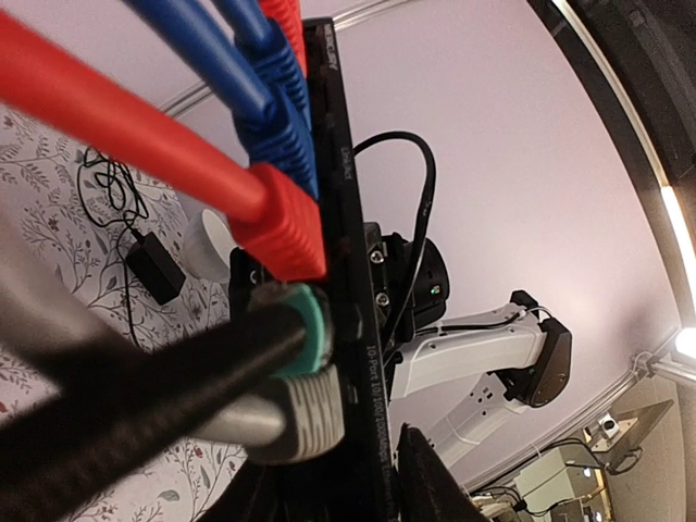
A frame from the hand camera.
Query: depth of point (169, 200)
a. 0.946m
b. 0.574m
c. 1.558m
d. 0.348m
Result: b
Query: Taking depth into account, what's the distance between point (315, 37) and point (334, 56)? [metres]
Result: 0.008m.
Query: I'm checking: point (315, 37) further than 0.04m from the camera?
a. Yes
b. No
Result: a
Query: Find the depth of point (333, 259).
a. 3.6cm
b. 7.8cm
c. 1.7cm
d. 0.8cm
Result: b
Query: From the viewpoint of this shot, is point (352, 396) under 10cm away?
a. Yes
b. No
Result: a
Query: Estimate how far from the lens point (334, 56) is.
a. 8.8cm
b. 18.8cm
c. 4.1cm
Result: a
